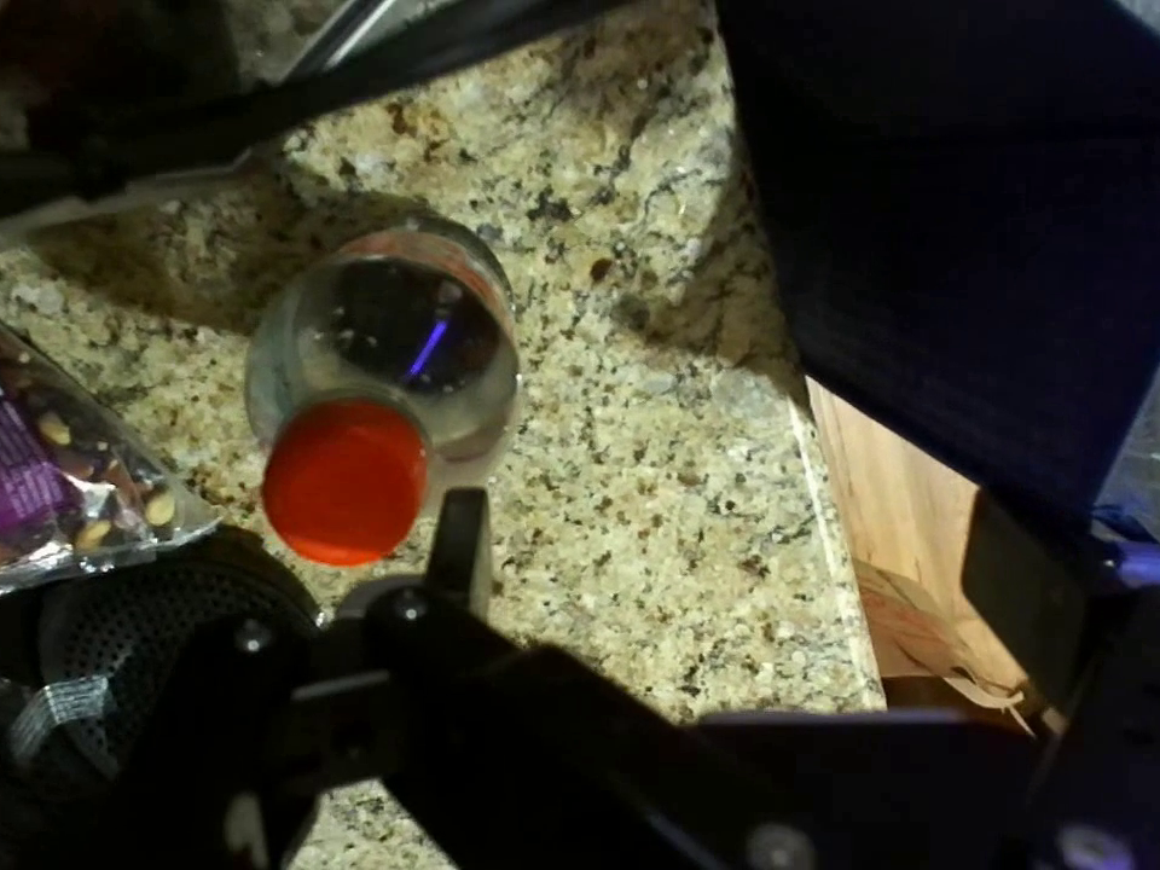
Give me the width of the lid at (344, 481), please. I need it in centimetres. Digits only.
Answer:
3
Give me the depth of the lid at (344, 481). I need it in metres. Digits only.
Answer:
0.16
